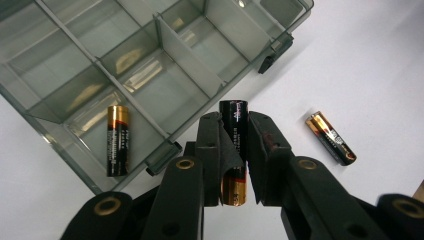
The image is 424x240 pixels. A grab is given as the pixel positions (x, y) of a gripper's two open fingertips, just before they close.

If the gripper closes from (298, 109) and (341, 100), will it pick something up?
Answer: No

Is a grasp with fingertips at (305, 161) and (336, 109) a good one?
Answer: Yes

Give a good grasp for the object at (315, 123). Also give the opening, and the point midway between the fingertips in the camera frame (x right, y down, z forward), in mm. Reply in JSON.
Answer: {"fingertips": [[311, 152], [339, 127]], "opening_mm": 36, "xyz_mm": [97, 17, 183]}

